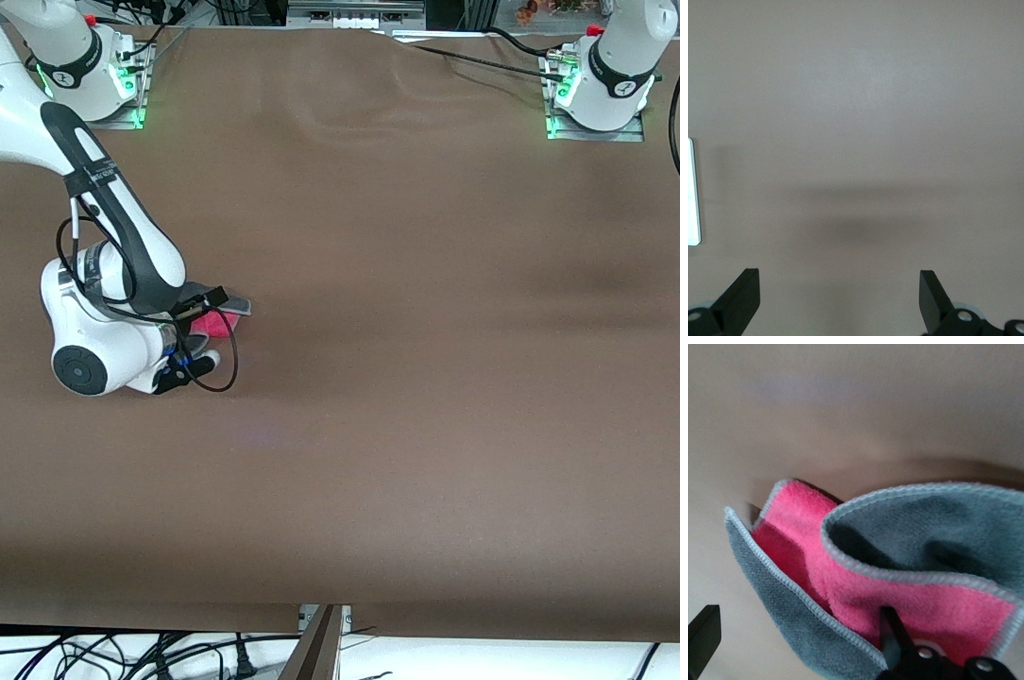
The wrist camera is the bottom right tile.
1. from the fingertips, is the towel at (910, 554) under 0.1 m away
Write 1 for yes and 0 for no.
1
